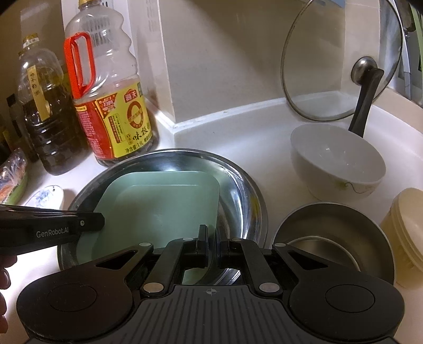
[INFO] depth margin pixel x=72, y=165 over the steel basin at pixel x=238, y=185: 12.1 cm.
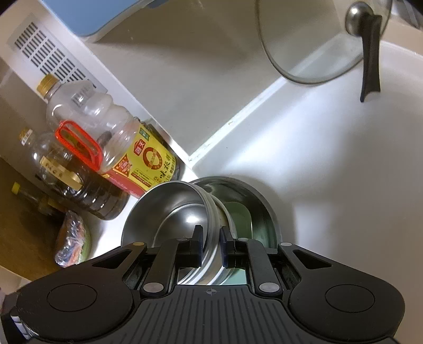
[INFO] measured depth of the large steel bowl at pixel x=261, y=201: 22.2 cm.
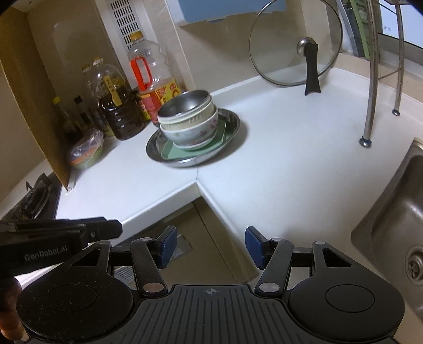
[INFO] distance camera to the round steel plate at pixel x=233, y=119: 41.8 cm.
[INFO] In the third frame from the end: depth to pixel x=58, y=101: 25.8 cm.
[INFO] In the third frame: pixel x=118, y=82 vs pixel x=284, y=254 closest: Pixel x=284, y=254.
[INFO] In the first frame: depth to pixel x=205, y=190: 19.9 cm.
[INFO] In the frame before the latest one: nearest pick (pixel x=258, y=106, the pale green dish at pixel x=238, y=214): The pale green dish at pixel x=238, y=214.
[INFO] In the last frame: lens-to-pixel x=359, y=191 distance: 24.7 cm.
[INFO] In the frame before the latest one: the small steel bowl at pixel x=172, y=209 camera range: 21.5 cm.
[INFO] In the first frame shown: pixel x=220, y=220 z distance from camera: 18.4 cm.
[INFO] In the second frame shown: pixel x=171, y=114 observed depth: 24.1 cm.
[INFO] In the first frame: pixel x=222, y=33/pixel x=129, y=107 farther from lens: Pixel x=129, y=107.
